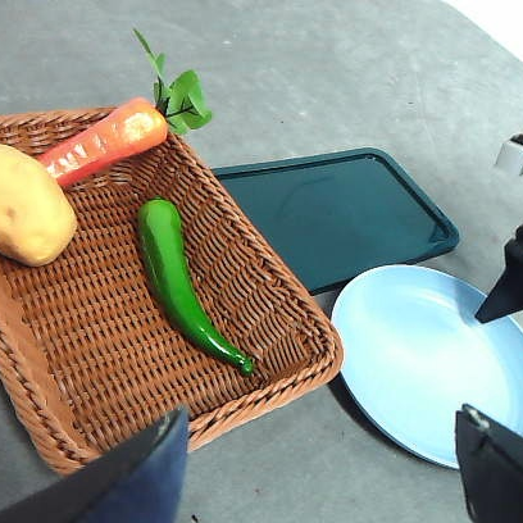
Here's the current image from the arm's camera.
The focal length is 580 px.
Operator: How far above or below the gripper's pointing line is the potato in the wrist camera image, in centimeters? Just the number. Use signs: + is up.
Robot: 0.6
Operator: Which of the two, the carrot or the dark green pepper, is closer to the fingers of the gripper?
Robot: dark green pepper
Operator: Estimate how far from the lens the wicker basket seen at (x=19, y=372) is. Answer in centimeters. Just the number.
Robot: 30.5
Operator: Where is the potato left-right relative to the gripper fingers, and how far, in centimeters? Just the number. Positive means right.
Robot: -19.8
Operator: Looking at the image, is the wicker basket situated on the gripper's left or right?
Robot: left
Operator: Would the potato remain out ahead of the end effector after it moves 42cm forward? (Y/N)
Robot: N.
